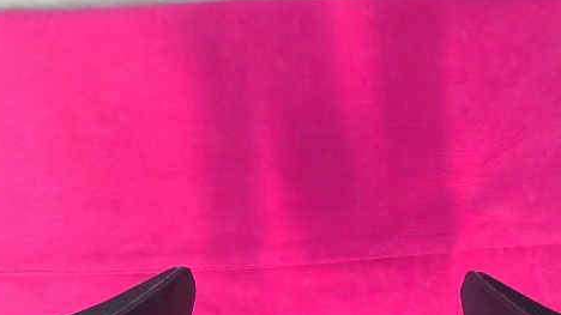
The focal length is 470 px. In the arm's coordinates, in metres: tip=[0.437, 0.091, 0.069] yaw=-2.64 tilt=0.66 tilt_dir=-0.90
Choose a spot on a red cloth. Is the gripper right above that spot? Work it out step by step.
Red cloth: pixel (332, 153)
Spot straight below the gripper: (340, 241)
Gap right in the image ≈ -0.004 m
Gap up in the image ≈ 0.036 m
Image right, in the arm's axes = (cos(yaw), sin(yaw)) = (cos(-2.64), sin(-2.64)) = (-0.877, -0.481)
Image up, in the arm's axes = (-sin(yaw), cos(yaw)) = (0.481, -0.877)
Move = gap right · image right + gap up · image up = -0.004 · (-0.877, -0.481) + 0.036 · (0.481, -0.877) = (0.021, -0.030) m
Target = tip + move = (0.437, 0.091) + (0.021, -0.030) = (0.458, 0.061) m
Distance to move = √(0.021² + (-0.030)²) = 0.037 m
Lined up (within 0.02 m)? 0.037 ≥ 0.02, so no
